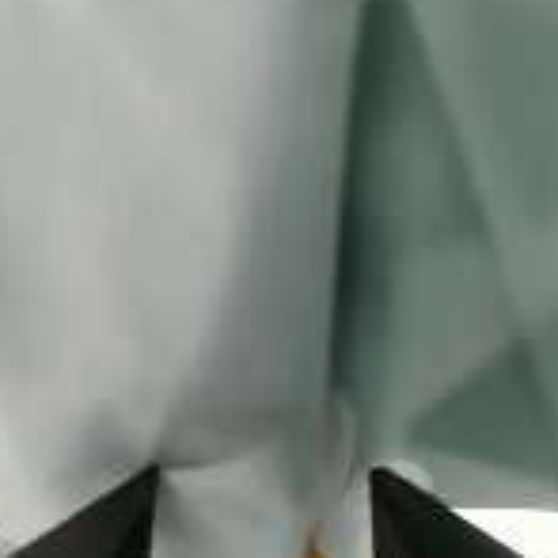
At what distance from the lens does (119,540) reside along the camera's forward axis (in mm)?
151

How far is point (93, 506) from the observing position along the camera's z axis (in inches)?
6.46

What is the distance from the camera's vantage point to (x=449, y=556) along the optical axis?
0.146 m

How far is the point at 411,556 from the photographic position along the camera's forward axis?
158 mm

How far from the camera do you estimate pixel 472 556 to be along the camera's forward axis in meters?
0.144

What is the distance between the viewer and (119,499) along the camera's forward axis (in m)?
0.169

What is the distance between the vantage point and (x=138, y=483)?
0.180 meters

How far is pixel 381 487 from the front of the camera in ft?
0.593

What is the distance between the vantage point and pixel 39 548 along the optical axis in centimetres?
14.3
